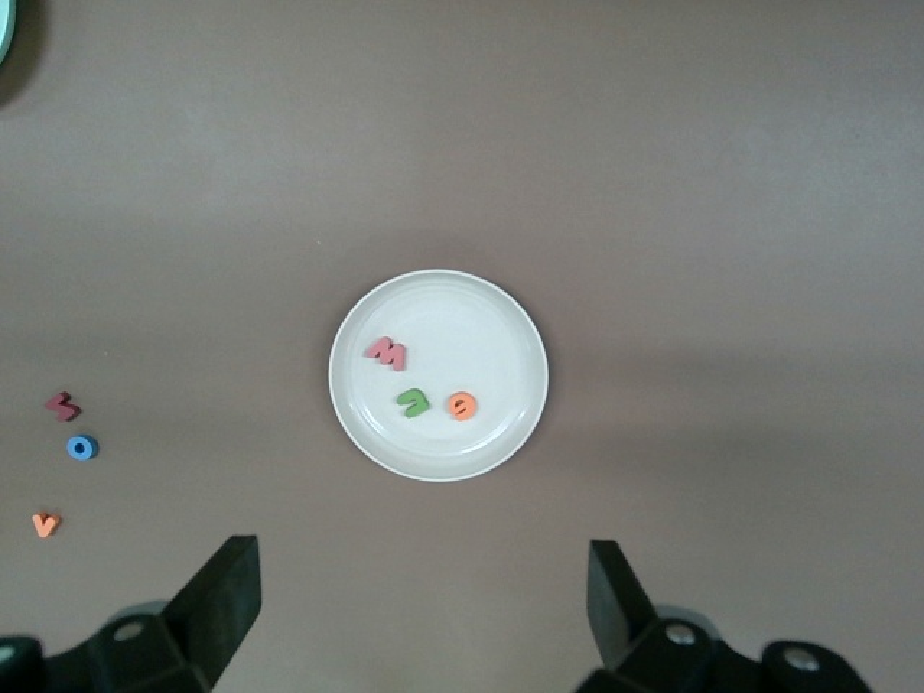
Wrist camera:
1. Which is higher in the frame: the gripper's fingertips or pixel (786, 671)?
The gripper's fingertips.
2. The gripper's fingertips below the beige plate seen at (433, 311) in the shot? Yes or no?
Yes.
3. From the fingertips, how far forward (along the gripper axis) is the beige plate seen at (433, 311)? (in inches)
14.1
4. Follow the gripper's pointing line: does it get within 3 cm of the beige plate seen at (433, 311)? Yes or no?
No.
